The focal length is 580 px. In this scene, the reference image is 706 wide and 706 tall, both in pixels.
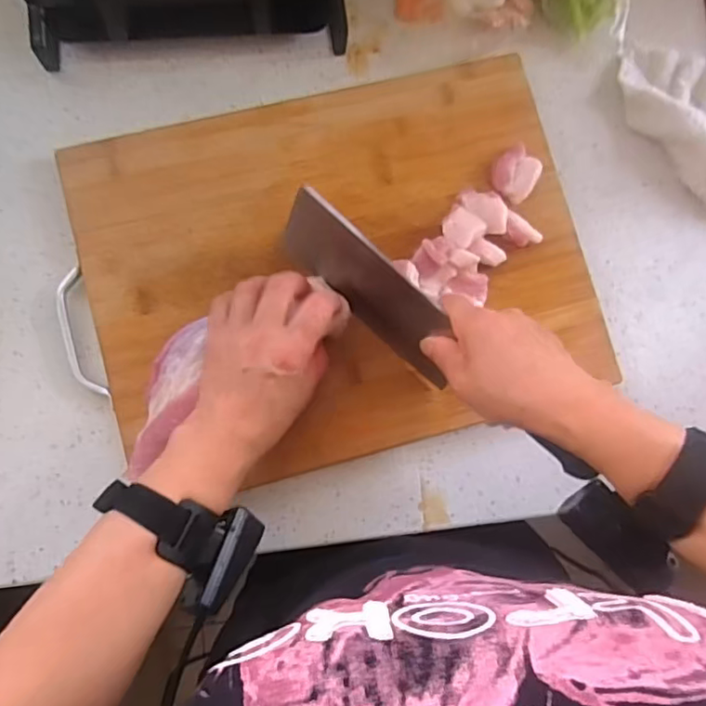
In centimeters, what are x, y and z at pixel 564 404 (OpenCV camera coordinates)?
(12.1, 3.0, 33.1)

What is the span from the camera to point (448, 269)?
1.516ft

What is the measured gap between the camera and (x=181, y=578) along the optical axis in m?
0.336

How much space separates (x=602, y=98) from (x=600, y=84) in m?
0.013

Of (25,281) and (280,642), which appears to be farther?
(25,281)

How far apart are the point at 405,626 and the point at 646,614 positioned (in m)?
0.085

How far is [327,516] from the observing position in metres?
0.458

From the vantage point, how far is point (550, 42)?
0.530 m

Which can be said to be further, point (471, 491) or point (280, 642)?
point (471, 491)

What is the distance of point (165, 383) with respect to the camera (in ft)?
1.413

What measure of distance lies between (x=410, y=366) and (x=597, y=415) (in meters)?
0.166

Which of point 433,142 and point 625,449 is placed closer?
point 625,449

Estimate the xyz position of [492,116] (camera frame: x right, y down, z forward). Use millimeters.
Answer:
(118, -199, 492)

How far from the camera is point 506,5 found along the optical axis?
501 mm

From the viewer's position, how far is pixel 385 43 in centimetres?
51.7

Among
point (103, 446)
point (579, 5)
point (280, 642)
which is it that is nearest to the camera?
point (280, 642)

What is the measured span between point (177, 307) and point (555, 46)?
0.409 meters

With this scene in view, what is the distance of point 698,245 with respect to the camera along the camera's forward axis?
515mm

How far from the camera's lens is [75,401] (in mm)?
450

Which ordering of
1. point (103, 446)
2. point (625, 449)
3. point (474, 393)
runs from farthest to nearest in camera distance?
point (103, 446) → point (474, 393) → point (625, 449)

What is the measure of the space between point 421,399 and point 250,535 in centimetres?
16.6

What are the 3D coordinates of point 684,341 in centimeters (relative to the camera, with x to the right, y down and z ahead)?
(28.7, -1.0, 50.1)

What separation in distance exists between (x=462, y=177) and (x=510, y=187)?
40 millimetres
